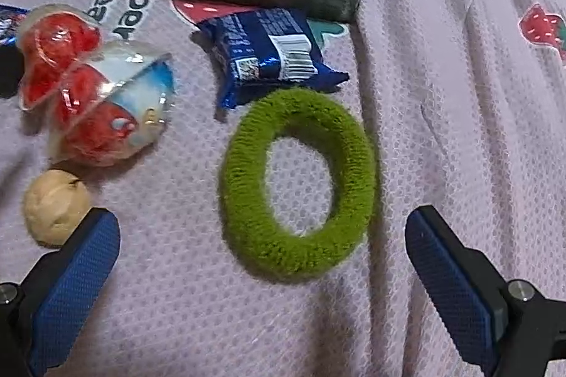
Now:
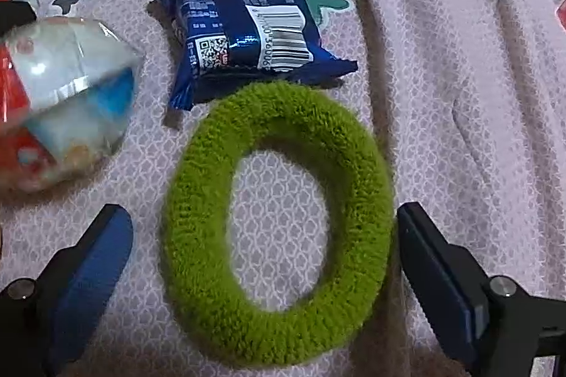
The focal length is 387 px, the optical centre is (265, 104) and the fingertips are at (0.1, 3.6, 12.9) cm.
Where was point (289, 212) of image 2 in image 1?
[305, 177]
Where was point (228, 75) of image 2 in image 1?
[259, 84]
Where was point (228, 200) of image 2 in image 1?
[264, 168]
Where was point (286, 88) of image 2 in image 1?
[300, 92]
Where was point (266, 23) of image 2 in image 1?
[284, 48]
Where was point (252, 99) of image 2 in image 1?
[278, 100]
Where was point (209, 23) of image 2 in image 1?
[244, 49]
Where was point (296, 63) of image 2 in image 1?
[305, 75]
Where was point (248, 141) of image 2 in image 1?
[275, 128]
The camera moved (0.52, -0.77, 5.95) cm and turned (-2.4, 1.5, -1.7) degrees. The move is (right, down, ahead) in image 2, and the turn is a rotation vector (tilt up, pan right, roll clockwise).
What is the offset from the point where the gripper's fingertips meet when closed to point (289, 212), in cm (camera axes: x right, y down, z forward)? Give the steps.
Match in image 1: (305, 177)
Lens distortion: small
With the camera's turn undone = (305, 177) rotated by (2.4, -1.5, 1.7) degrees = (293, 161)
Shift in y = 161 − 212 = -51 px
Pixels from centre = 161 − 104 = 57 px
Depth = (focal length × move down − pixels from centre × move ahead) / shift = (387 × (-0.77) − 57 × 5.95) / (-51) = (-297.99 − 339.15) / (-51) = -637.14 / (-51) = 12.5 cm
Right of the camera = (x − centre x) × depth / focal length = (289 − 265) × 12.5 / 387 = 0.8 cm
Down from the camera = (y − centre y) × depth / focal length = (212 − 104) × 12.5 / 387 = 3.5 cm
Offset = (right, down, depth) − fingertips = (0.8, 3.5, 12.5) − (0.1, 3.6, 12.9) = (0.7, -0.1, -0.4) cm
If I closed now, would that point be between the fingertips? yes
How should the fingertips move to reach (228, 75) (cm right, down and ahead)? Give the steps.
Match in image 1: (259, 84)
Lens distortion: small
With the camera's turn undone = (259, 84) rotated by (2.4, -1.5, 1.7) degrees = (250, 67)
Shift in x = 250 − 228 = 22 px
Pixels from centre = 250 − 265 = -15 px
Depth = (focal length × move right − pixels from centre × move ahead) / shift = (387 × 0.52 − (-15) × 5.95) / 22 = (201.24 − (-89.25)) / 22 = 290.49 / 22 = 13.2 cm
Right of the camera = (x − centre x) × depth / focal length = (228 − 265) × 13.2 / 387 = -1.3 cm
Down from the camera = (y − centre y) × depth / focal length = (75 − 104) × 13.2 / 387 = -1.0 cm
Offset = (right, down, depth) − fingertips = (-1.3, -1.0, 13.2) − (0.1, 3.6, 12.9) = (-1.4, -4.6, 0.3) cm
If I closed now, would that point be between the fingertips? no
